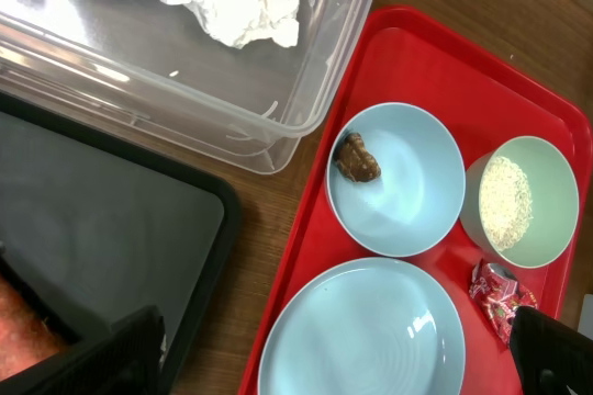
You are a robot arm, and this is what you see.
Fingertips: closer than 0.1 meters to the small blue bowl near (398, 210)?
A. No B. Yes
A
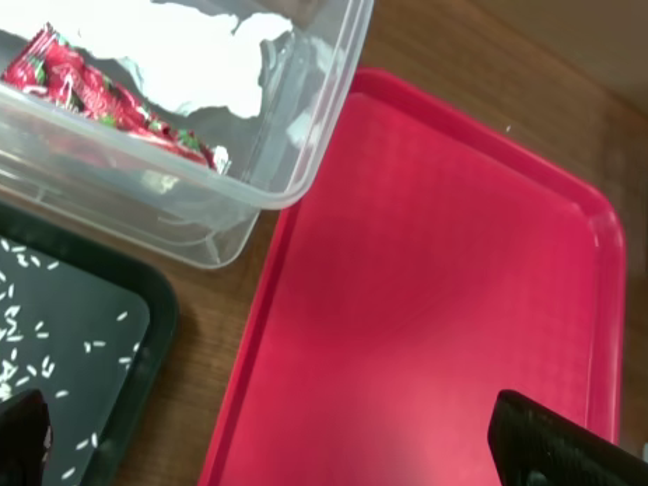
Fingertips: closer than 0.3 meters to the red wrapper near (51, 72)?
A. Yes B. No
A
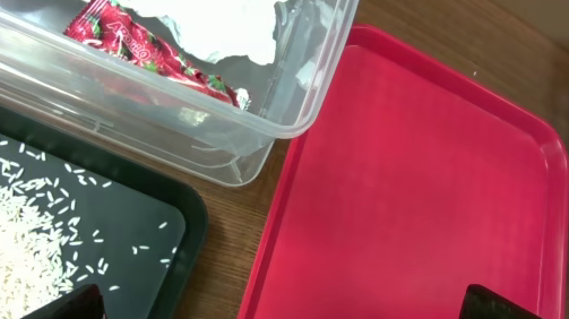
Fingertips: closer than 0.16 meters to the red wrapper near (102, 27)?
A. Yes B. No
B
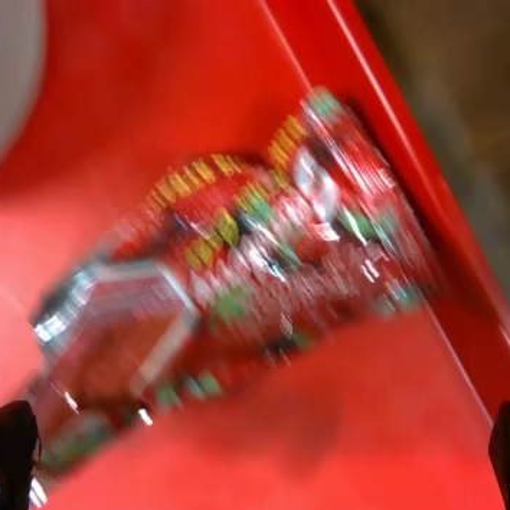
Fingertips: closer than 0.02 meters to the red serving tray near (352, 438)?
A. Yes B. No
B
